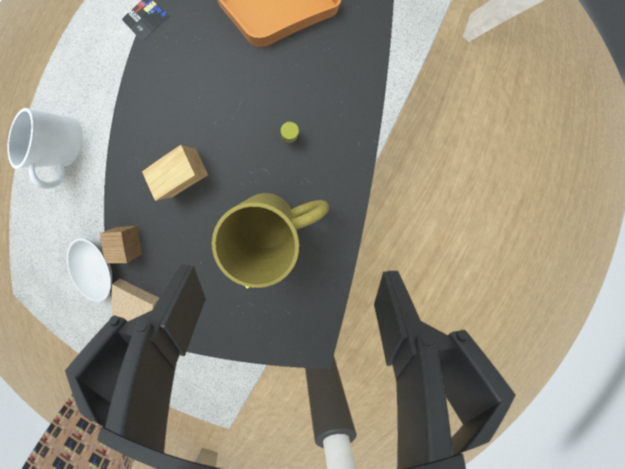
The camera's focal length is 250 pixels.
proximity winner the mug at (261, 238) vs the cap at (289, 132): cap
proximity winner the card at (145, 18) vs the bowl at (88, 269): card
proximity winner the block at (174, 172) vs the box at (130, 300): block
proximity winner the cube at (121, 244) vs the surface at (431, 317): cube at (121, 244)
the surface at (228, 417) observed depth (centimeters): 37.7
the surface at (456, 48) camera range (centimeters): 97.4
